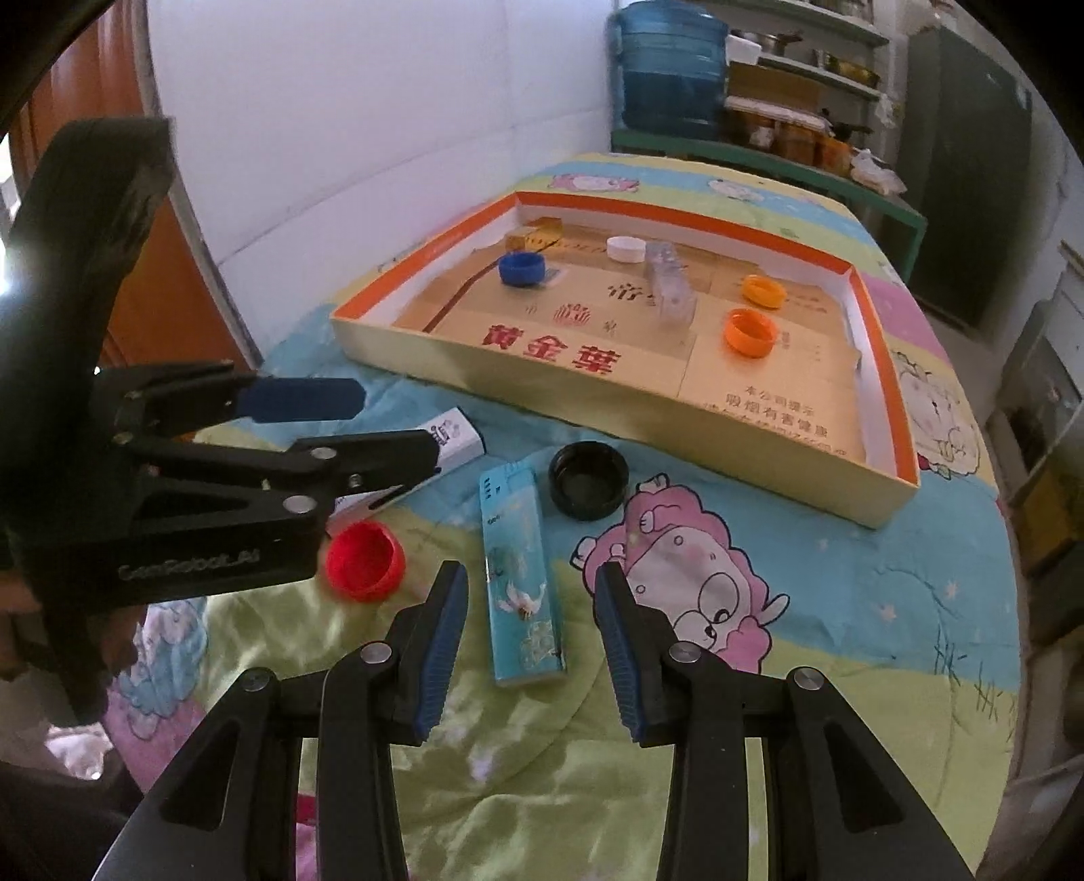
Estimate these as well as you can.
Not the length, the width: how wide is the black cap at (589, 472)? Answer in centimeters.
2.9 centimeters.
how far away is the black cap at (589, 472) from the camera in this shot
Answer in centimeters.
15.9 centimeters.
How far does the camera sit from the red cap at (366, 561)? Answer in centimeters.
14.9 centimeters.
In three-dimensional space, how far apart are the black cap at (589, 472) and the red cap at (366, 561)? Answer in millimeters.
92 millimeters.
